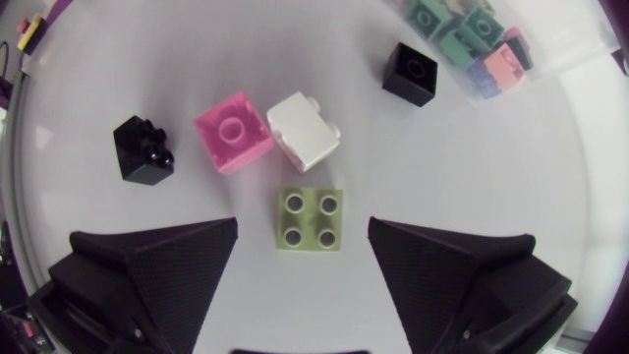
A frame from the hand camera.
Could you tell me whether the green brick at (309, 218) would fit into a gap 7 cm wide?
Yes.

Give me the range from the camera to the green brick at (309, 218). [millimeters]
Roughly 103 mm.

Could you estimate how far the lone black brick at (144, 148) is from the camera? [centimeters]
Roughly 9.3 cm.

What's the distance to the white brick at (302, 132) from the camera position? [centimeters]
Roughly 10.0 cm.

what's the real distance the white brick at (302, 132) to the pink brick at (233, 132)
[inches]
Roughly 1.5 in.

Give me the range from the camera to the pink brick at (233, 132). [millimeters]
Roughly 110 mm.

